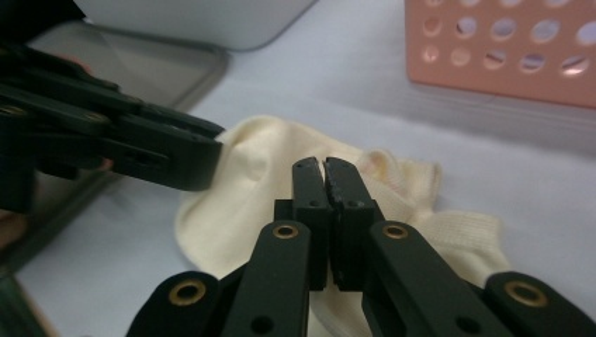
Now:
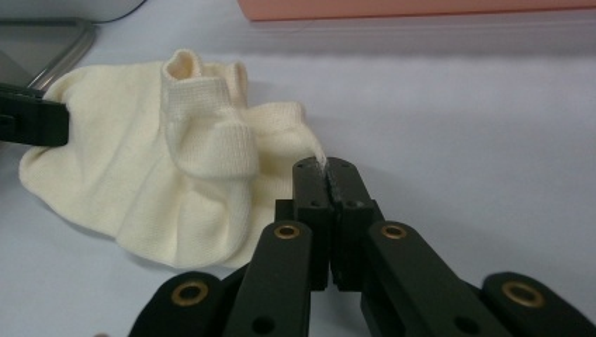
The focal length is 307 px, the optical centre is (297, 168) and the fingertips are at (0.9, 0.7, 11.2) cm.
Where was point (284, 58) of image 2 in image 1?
[465, 137]
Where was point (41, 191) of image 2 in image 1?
[183, 239]
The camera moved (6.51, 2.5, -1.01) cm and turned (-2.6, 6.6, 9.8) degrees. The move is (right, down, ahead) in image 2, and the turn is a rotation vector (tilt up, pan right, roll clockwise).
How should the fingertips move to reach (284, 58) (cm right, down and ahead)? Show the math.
Same point in image 1: (465, 137)
Lens distortion: small
Corrected for the turn = (465, 137) rotated by (2.6, -6.6, -9.8) degrees = (414, 101)
Disparity in x = 414 − 284 = 130 px
Pixels from centre = 414 − 297 = 117 px
Depth = (focal length × move right − pixels from centre × move ahead) / disparity = (307 × 6.51 − 117 × (-1.01)) / 130 = (1998.57 − (-118.17)) / 130 = 2116.74 / 130 = 16.3 cm
Right of the camera = (x − centre x) × depth / focal length = (284 − 297) × 16.3 / 307 = -0.7 cm
Down from the camera = (y − centre y) × depth / focal length = (58 − 168) × 16.3 / 307 = -5.8 cm
From the fingertips = (right, down, depth) − fingertips = (-0.7, -5.8, 16.3) − (0.9, 0.7, 11.2) = (-1.6, -6.5, 5.1) cm
Would closing now pinch that exact spot? no
